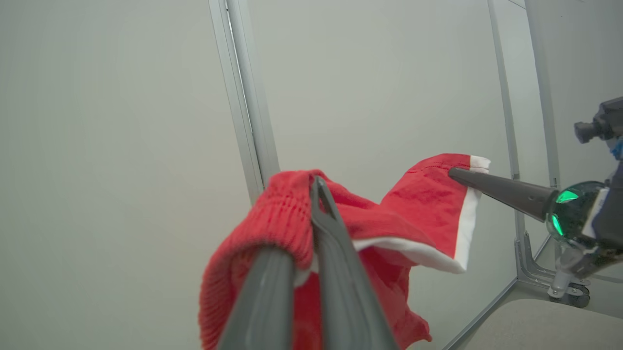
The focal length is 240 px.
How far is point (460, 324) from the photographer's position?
703mm

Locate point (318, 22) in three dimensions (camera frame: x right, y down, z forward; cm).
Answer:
(1.8, -31.3, 49.2)

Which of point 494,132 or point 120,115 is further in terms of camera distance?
point 494,132

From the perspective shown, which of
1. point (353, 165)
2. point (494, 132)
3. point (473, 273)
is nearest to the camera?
point (353, 165)

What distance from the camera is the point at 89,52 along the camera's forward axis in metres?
0.32

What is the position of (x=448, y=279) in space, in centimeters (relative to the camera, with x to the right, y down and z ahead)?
(39.6, 31.1, 67.4)

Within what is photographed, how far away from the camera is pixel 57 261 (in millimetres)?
290

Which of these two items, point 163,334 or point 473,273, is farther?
point 473,273

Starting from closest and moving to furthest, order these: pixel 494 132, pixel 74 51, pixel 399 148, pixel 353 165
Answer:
pixel 74 51 < pixel 353 165 < pixel 399 148 < pixel 494 132

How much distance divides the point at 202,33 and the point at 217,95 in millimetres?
107

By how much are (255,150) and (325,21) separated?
32.2 centimetres

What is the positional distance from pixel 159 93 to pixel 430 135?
0.64 meters

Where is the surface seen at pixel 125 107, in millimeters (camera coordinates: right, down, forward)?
(-265, -93, 335)

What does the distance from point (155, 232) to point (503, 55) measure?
1.23 metres

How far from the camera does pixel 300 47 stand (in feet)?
1.55

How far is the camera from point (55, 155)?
0.30m

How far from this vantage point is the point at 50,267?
28.6 cm

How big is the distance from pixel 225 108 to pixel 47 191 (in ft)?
0.86

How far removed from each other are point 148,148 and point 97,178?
0.07 metres

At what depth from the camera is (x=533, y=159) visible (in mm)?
970

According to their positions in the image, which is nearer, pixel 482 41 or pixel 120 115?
pixel 120 115

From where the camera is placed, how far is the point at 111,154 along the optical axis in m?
0.33

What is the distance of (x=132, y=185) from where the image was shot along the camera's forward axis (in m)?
0.34
